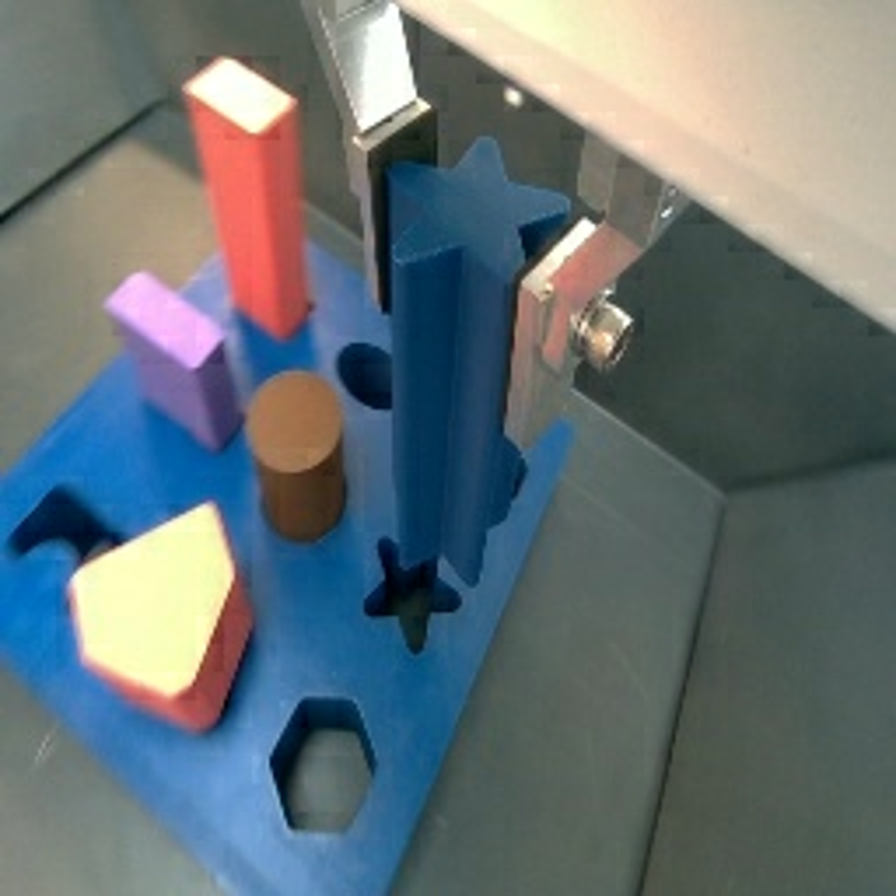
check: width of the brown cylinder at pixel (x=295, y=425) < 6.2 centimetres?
yes
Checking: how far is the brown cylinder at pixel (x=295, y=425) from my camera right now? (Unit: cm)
About 23.2 centimetres from the camera.
